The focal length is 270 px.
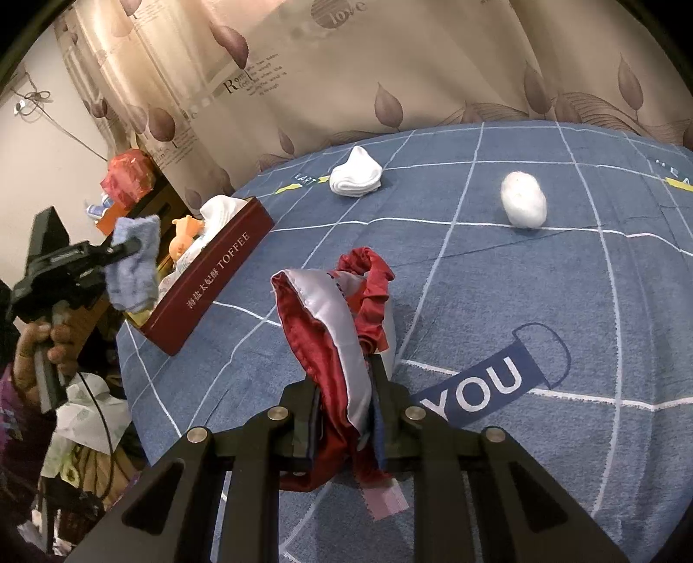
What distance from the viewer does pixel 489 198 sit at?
199 millimetres

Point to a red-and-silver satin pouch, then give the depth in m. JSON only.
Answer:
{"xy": [334, 329], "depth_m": 0.094}

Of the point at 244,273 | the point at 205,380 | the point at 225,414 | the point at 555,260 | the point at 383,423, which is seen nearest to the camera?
the point at 383,423

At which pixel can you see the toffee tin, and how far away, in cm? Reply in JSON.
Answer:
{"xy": [208, 286], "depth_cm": 28.5}

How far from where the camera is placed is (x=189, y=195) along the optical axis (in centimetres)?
72.6

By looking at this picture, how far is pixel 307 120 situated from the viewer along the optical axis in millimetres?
482

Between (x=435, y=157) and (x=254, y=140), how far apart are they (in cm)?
53.1

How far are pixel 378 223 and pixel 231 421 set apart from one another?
0.207 meters

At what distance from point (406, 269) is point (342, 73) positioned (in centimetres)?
42.0

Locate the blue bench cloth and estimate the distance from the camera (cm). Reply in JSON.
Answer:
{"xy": [542, 303], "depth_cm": 12.0}

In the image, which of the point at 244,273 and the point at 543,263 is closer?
the point at 543,263

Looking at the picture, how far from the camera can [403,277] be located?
0.183 metres

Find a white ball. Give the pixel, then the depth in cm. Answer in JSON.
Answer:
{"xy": [523, 200], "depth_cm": 14.1}

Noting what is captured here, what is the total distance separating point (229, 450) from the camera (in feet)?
0.218

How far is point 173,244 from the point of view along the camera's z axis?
1.133 ft

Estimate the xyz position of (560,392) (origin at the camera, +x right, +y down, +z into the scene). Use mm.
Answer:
(98, 45, 86)

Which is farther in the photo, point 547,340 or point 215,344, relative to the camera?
point 215,344

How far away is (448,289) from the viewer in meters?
0.158

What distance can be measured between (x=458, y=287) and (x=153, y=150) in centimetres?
91.5

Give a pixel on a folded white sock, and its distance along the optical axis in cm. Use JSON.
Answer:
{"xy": [356, 178], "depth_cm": 28.5}

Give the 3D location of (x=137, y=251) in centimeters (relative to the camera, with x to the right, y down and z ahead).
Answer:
(-22.2, -4.6, 21.9)

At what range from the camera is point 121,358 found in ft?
1.074
